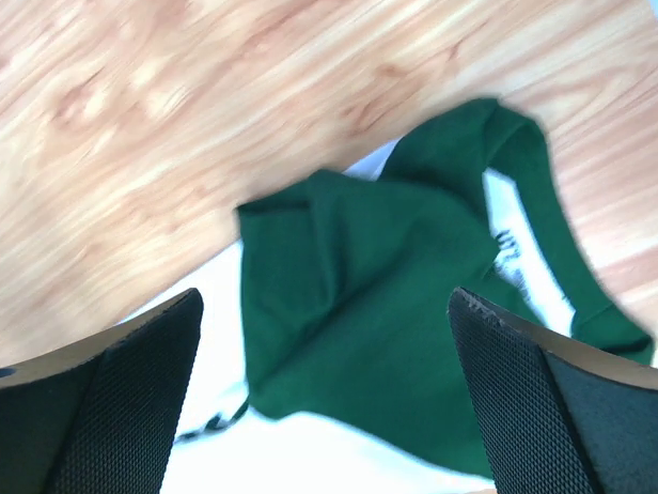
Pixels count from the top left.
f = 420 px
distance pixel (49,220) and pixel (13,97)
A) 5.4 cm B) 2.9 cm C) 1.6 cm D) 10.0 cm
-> D) 10.0 cm
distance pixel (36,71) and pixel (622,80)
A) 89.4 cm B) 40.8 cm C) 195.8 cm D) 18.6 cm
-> B) 40.8 cm
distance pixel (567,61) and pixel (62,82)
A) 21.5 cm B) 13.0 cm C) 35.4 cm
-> C) 35.4 cm
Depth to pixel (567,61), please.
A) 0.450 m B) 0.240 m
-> B) 0.240 m
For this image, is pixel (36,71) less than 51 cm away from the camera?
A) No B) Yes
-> B) Yes
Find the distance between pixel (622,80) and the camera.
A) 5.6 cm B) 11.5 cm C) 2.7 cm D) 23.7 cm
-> D) 23.7 cm
